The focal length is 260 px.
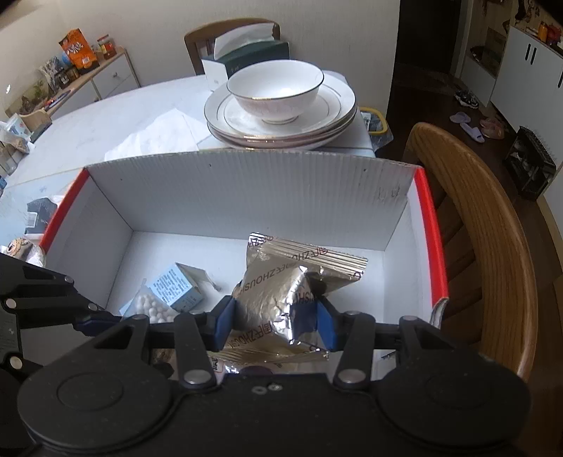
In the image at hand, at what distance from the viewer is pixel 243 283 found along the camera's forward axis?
5.94 inches

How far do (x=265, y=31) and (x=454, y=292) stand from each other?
22.08 inches

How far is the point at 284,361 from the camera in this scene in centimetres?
12.7

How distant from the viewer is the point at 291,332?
0.390 feet

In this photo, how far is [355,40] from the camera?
85.6 cm

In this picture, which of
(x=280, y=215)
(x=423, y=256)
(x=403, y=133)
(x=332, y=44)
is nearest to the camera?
(x=423, y=256)

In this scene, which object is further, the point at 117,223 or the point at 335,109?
the point at 335,109

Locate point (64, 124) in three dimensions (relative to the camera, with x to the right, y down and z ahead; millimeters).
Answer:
(-648, -356, 547)

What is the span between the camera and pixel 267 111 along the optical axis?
10.55 inches

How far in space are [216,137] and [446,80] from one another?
2877 millimetres

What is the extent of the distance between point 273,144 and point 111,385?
0.272m

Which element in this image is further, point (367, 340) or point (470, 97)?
point (470, 97)

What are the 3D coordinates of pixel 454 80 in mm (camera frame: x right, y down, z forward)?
(1851, -1661, 1868)

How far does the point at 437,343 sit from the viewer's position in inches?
2.72

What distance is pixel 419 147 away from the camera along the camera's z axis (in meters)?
0.340

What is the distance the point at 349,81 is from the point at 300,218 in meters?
1.158

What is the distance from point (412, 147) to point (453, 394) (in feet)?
1.320

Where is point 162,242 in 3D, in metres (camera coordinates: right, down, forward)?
(-0.123, 0.002, 0.265)

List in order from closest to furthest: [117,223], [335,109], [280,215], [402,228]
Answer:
[402,228]
[280,215]
[117,223]
[335,109]

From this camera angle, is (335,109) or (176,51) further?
(176,51)

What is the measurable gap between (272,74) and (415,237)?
10.99 inches

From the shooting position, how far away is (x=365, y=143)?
0.318m

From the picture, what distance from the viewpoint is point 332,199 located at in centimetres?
18.8
